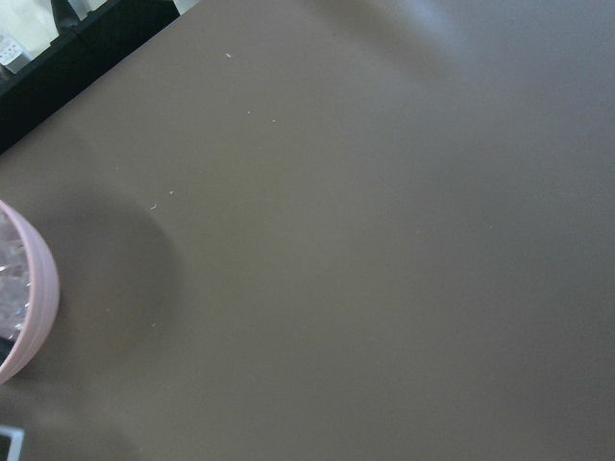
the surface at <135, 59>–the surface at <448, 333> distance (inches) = 17.0
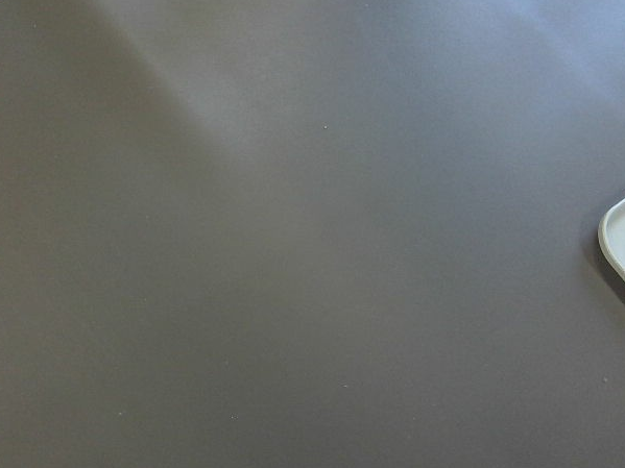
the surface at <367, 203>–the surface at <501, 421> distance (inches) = 7.1
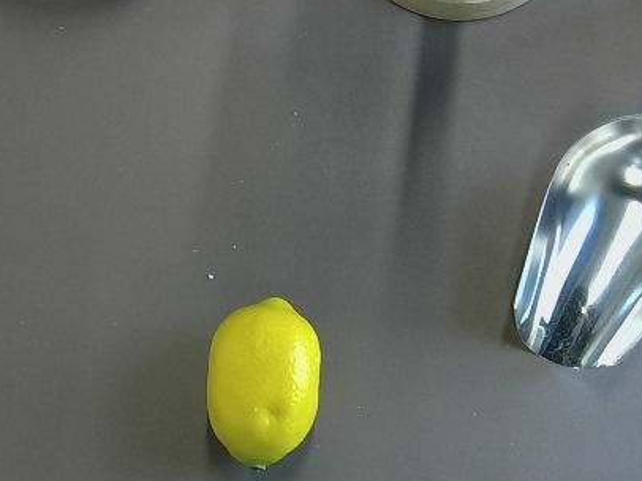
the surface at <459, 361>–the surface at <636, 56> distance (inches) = 9.2
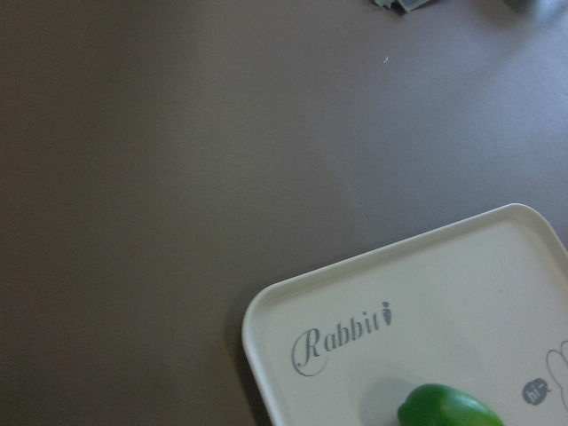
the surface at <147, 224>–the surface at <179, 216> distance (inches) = 0.9
